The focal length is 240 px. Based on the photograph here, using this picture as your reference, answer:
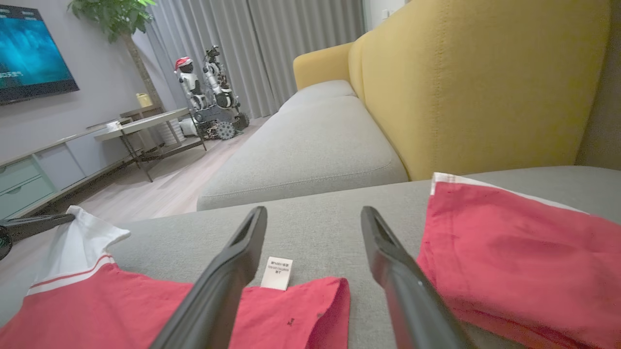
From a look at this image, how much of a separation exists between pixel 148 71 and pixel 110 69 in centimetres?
55.2

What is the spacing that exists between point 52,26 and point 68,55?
250 mm

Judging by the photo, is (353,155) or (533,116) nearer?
(533,116)

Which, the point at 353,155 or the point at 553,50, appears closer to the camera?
the point at 553,50

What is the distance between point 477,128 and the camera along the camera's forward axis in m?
0.435

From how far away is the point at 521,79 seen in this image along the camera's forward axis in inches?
15.18

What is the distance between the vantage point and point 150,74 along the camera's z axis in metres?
3.018

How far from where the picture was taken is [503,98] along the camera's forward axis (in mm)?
404

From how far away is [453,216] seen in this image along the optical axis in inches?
8.58

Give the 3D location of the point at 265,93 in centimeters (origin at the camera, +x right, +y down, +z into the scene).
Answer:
(-66.3, -147.4, 347.2)

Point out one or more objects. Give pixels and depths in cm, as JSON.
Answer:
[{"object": "label", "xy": [277, 272], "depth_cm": 25.9}, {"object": "yellow backrest", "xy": [484, 82], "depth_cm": 39.8}]

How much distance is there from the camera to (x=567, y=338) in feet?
0.411

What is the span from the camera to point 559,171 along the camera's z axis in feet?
1.197

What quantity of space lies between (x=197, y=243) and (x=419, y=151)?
472 millimetres

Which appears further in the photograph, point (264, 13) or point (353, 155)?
point (264, 13)

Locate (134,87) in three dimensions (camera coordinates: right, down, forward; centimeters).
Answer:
(-207.0, -125.9, 274.3)

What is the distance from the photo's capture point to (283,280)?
25.0 centimetres

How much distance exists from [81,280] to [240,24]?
3.691 meters
